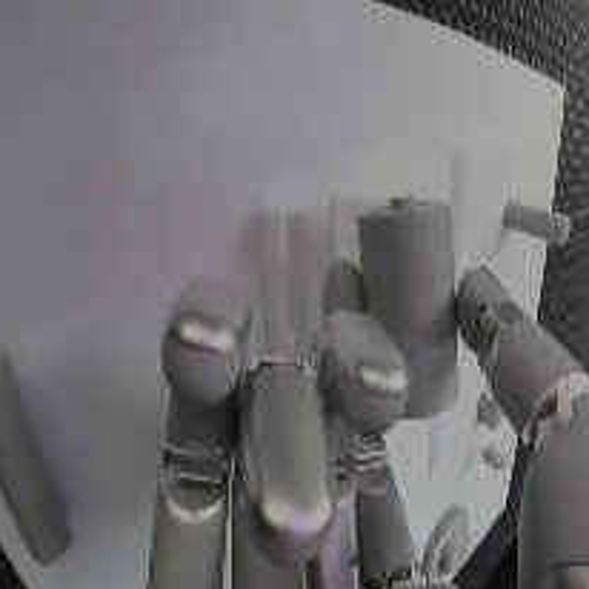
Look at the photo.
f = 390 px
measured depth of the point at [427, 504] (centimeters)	25.4
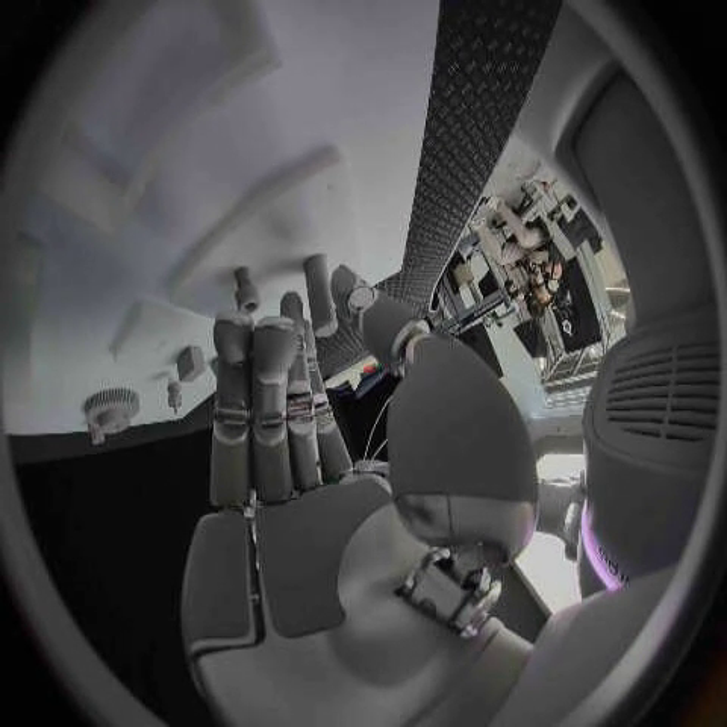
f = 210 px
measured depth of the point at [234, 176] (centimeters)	6.1
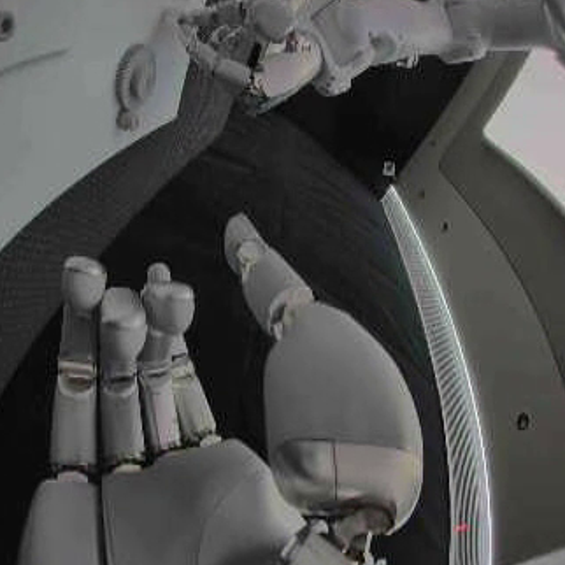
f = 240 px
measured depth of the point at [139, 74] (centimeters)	17.7
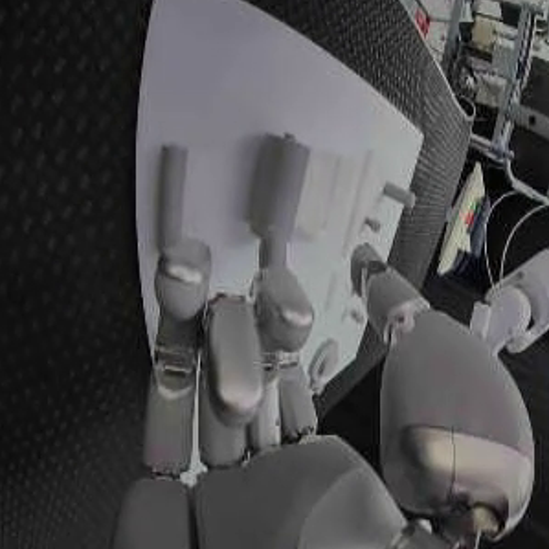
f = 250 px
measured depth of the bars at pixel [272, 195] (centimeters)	16.5
